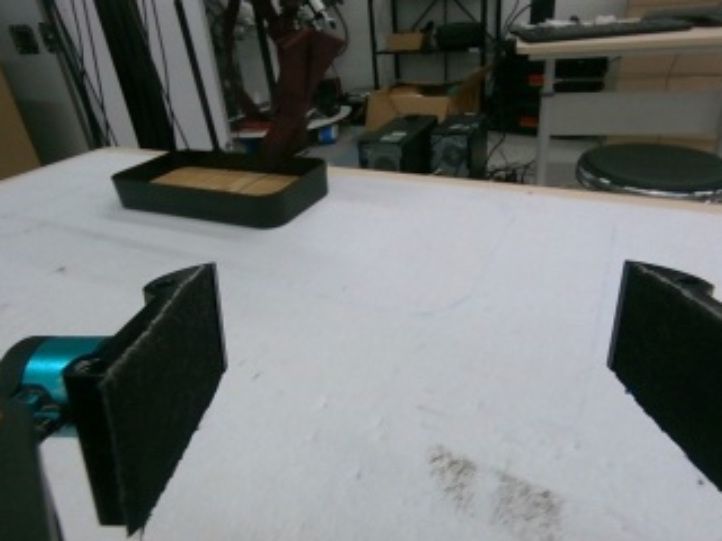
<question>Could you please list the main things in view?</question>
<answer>Gripper jaws, table, dark tray, stool, keyboard, shelving, cardboard box</answer>
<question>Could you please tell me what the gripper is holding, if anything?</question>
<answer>Nothing; its jaws are empty</answer>
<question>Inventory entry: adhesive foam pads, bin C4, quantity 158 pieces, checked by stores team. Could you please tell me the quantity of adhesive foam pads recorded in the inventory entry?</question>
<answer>158 pieces</answer>
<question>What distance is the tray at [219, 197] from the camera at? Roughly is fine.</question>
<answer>41 cm</answer>
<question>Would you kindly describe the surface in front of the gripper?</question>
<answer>A white tabletop with dark smudges</answer>
